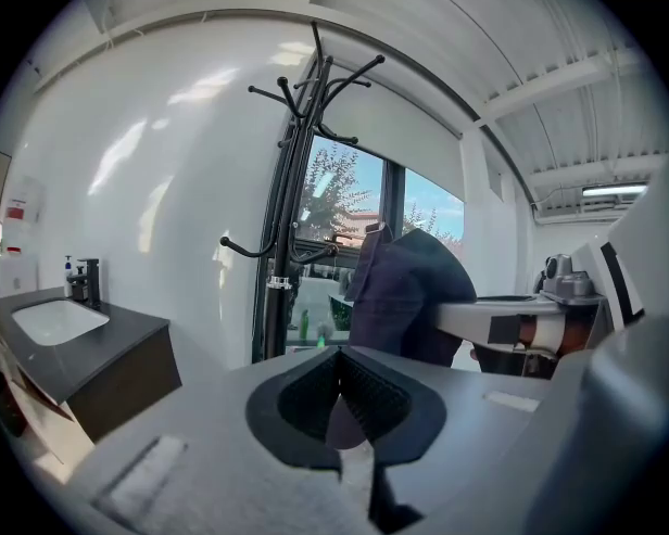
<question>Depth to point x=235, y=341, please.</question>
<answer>about 0.510 metres</answer>
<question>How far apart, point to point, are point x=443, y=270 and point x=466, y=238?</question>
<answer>about 1.527 metres</answer>
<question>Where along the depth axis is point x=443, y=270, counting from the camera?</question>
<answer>about 0.123 metres</answer>
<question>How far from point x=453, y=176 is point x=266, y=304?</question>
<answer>about 1.656 metres</answer>
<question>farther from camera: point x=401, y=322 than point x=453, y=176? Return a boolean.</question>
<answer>false</answer>
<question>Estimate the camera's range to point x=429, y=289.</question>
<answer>about 0.125 metres</answer>
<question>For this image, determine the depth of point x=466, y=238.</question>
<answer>about 1.194 metres</answer>
